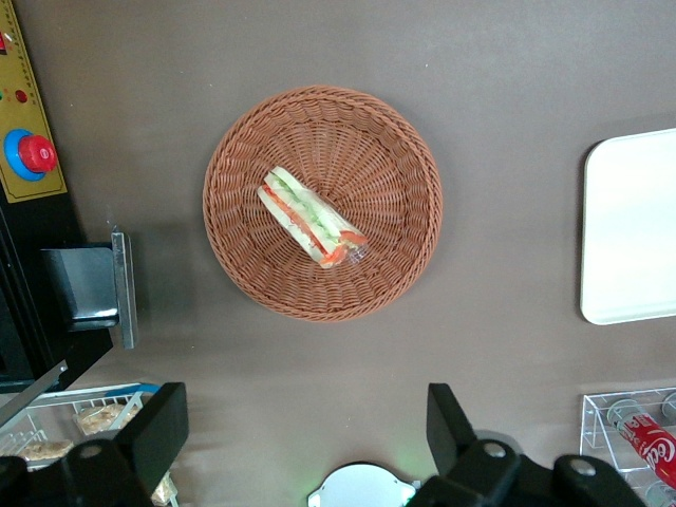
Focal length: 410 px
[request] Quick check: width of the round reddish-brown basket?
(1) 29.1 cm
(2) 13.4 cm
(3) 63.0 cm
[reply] (1)
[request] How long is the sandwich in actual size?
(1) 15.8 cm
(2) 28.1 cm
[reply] (1)
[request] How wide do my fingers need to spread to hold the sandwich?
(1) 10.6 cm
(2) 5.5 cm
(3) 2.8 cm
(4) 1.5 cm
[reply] (2)
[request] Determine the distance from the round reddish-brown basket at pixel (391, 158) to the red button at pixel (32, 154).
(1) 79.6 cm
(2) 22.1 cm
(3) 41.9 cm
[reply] (3)
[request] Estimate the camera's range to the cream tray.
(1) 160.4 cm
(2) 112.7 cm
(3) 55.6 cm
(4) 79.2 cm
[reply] (3)
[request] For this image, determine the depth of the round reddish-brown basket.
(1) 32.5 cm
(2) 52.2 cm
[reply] (2)
